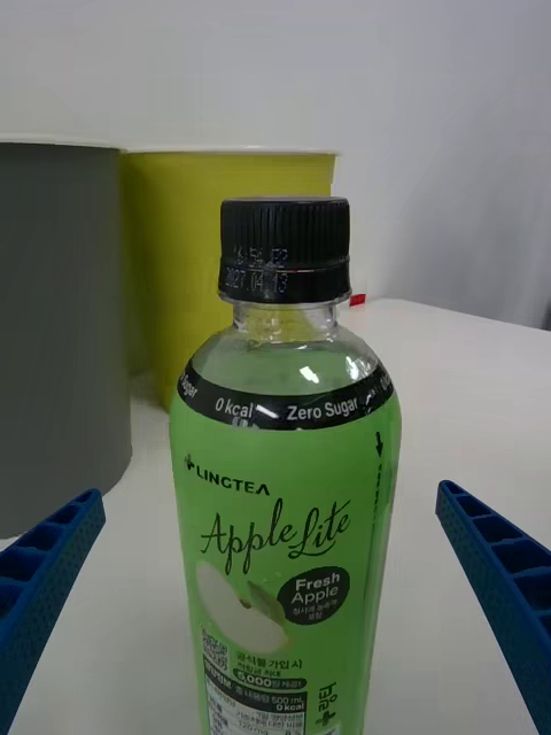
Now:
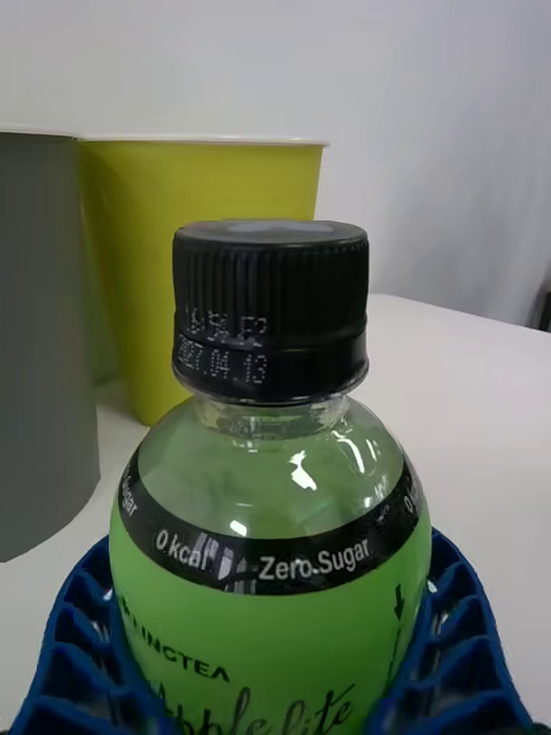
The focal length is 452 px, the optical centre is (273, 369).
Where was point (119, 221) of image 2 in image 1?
[153, 223]
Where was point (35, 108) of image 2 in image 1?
[75, 126]
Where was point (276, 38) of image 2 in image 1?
[290, 59]
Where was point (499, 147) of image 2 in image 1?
[504, 157]
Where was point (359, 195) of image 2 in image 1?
[369, 203]
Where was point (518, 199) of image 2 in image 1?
[524, 207]
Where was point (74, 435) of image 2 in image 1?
[112, 412]
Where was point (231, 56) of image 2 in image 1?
[249, 77]
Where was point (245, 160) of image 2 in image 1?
[264, 168]
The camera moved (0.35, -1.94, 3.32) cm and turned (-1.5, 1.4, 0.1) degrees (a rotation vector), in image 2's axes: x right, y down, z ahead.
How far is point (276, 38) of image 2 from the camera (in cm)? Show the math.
In image 1: (290, 59)
Lens distortion: small
With the camera's turn undone = (290, 59) rotated by (1.5, -1.4, -0.1) degrees = (279, 41)
Disparity in x = 279 − 276 = 3 px, too small to triangulate
Depth by eye ≈ 48.9 cm
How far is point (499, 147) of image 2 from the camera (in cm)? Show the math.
In image 1: (504, 157)
Lens distortion: small
With the camera's turn undone = (504, 157) rotated by (1.5, -1.4, -0.1) degrees = (493, 145)
Disparity in x = 493 − 499 = -6 px, too small to triangulate
Depth by eye ≈ 85.8 cm
